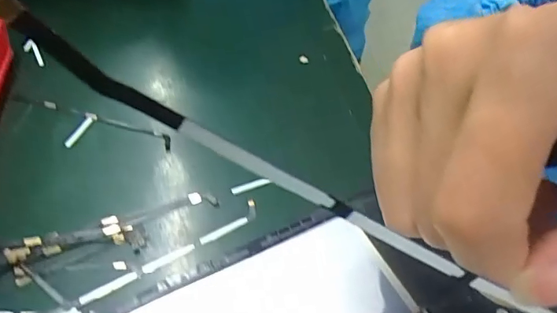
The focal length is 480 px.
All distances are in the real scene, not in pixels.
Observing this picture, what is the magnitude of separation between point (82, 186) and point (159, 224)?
6.1 centimetres

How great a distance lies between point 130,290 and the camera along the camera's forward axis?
276 mm

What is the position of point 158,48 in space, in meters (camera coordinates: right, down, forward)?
(-0.148, -0.133, 0.602)

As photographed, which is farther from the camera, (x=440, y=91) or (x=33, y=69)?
(x=33, y=69)

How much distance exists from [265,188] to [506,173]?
234 millimetres

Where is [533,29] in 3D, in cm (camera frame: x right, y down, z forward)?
(5.3, -2.6, 10.0)

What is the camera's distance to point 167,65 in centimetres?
64.3

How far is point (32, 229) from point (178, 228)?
8.7 centimetres

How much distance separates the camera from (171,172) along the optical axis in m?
0.326

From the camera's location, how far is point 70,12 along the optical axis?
50.5 centimetres

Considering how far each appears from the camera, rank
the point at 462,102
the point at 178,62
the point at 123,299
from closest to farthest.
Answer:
the point at 462,102 → the point at 123,299 → the point at 178,62

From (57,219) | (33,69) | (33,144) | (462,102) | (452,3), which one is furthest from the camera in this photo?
(33,69)

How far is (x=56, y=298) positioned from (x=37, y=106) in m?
0.156

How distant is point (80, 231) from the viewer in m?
0.295

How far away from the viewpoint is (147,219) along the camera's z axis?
30.3 centimetres

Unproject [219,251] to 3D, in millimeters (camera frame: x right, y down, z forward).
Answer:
(-36, 58, 295)

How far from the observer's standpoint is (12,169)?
326mm

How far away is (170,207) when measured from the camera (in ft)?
1.017

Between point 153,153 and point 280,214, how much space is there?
10.0 cm

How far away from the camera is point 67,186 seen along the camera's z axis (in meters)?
0.320

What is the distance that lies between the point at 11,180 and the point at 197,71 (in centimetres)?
37.4

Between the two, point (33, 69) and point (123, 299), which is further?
point (33, 69)

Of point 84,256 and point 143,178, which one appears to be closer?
point 84,256
